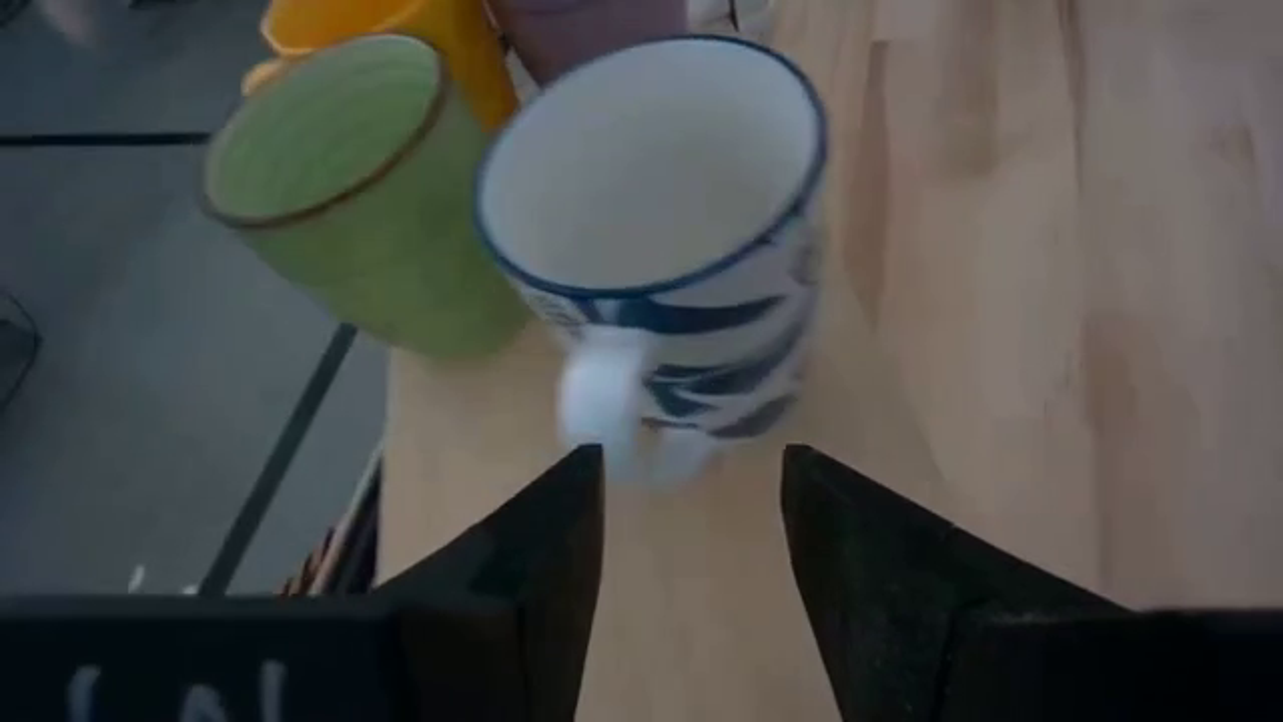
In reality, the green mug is 7.5 cm wide.
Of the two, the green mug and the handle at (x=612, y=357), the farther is the green mug.
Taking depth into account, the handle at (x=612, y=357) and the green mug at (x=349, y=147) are 16.2 cm apart.
